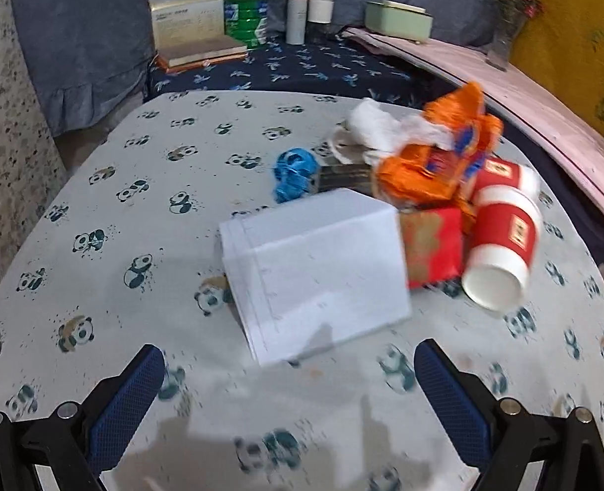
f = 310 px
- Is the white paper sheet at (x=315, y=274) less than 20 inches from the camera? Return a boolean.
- true
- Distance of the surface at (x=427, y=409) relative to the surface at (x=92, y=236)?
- ~11.8 inches
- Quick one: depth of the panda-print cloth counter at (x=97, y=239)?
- ~9.0 inches
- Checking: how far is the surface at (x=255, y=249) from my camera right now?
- ~6.6 inches
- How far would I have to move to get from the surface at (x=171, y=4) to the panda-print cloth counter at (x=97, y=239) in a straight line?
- ~29.2 inches
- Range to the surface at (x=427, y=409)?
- ~6.3 inches
